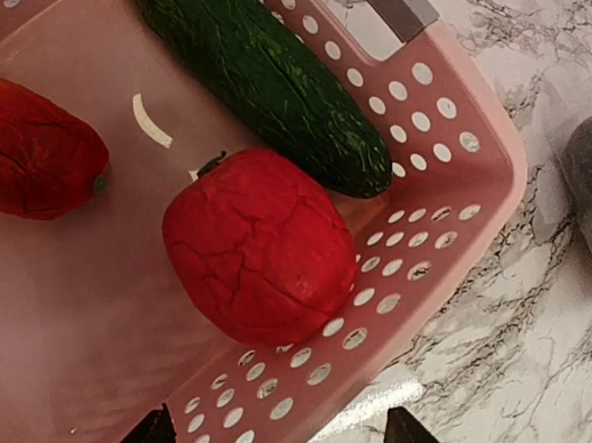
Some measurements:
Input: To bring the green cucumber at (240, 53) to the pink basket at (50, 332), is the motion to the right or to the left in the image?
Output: Left.
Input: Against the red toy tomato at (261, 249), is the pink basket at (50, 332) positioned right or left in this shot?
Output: Left.
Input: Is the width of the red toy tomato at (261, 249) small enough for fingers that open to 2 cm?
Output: No.
